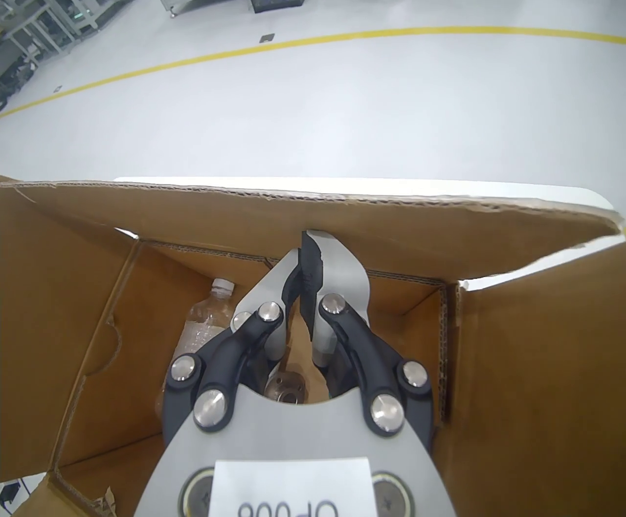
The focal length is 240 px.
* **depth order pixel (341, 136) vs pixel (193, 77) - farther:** Pixel (193, 77).
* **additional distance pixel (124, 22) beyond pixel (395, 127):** 1.65m.
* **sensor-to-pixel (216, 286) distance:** 0.33m.
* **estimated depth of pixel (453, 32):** 1.41m.
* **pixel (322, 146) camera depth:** 1.28m.
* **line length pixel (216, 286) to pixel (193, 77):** 2.24m.
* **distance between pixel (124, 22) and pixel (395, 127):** 4.18m.
